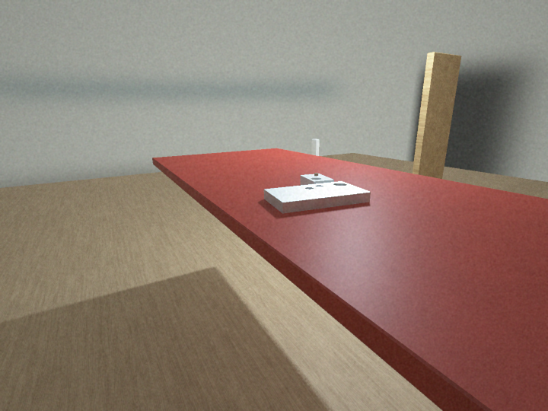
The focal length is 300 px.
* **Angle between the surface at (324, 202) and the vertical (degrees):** 1°
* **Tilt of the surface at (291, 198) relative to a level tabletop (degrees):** 2°
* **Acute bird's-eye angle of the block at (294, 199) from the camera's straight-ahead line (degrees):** 70°
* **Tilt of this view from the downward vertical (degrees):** 73°
